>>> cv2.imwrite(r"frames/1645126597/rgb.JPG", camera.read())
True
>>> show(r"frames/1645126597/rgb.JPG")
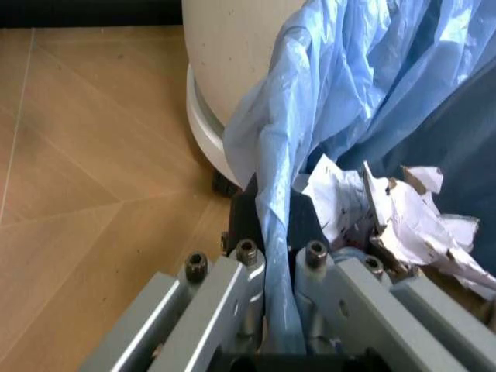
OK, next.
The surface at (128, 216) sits 470 millimeters from the camera.
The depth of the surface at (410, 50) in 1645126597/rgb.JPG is 168 millimeters.
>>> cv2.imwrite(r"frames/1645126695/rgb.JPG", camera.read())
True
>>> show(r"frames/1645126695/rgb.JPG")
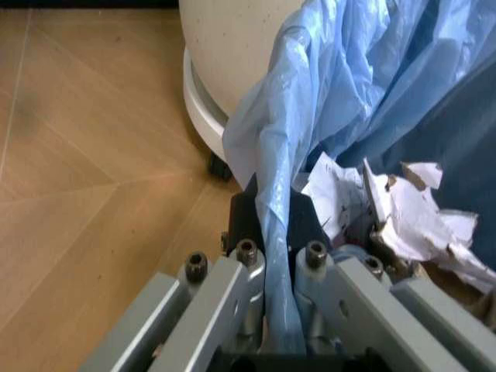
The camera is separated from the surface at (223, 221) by 492 millimeters.
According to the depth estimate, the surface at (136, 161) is 505 millimeters from the camera.
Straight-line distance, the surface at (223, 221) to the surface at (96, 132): 295 millimeters.
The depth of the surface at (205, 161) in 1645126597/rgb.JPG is 556 millimeters.
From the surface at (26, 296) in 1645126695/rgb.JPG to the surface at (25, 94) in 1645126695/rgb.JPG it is 330 millimeters.
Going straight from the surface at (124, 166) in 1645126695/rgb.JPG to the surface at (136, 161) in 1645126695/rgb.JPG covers 24 millimeters.
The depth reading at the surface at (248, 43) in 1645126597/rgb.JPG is 296 millimeters.
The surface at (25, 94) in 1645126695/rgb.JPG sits 520 millimeters from the camera.
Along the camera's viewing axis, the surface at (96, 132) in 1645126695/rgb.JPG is 513 millimeters out.
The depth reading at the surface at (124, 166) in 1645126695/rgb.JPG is 495 millimeters.
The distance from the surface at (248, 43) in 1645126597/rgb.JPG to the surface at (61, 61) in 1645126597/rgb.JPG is 549 millimeters.
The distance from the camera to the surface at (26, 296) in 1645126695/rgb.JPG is 378 millimeters.
